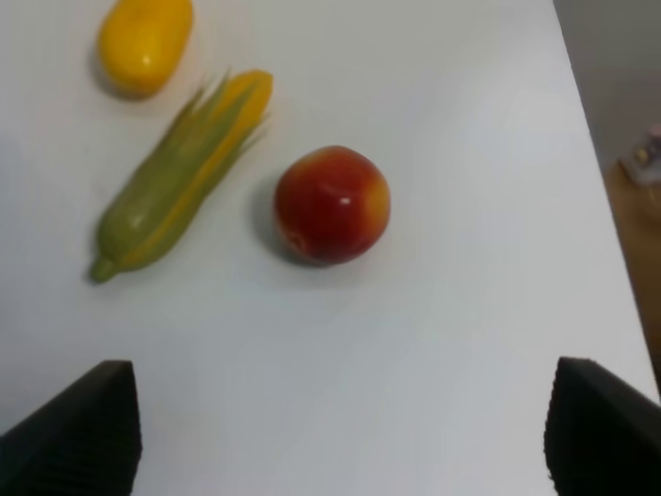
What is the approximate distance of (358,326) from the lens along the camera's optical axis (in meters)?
0.431

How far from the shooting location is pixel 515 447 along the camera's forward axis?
0.406 metres

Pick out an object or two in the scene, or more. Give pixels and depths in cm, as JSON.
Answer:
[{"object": "corn ear", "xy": [180, 176], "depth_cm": 42.5}, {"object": "red apple", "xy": [333, 205], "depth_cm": 39.0}, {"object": "yellow-orange mango", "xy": [145, 42], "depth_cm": 46.0}]

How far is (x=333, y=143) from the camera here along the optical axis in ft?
1.641

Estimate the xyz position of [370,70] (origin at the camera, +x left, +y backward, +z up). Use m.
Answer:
(-0.032, -0.540, 0.152)

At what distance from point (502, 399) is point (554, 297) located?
0.089m

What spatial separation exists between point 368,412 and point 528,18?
1.323ft

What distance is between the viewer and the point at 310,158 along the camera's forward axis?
0.413m

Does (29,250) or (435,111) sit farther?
(435,111)

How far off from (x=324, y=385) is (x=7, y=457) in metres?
0.333

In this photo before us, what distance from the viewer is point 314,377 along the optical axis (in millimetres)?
411

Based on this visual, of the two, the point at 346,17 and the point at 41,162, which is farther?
the point at 346,17

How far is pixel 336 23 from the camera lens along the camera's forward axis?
1.844 ft

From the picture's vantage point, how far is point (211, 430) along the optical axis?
39.0 cm

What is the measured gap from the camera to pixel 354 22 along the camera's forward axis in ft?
1.852

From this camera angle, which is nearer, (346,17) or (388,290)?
(388,290)

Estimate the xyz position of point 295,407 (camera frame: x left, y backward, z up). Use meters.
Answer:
(0.023, -0.402, -0.101)

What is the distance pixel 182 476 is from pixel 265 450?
0.167 feet
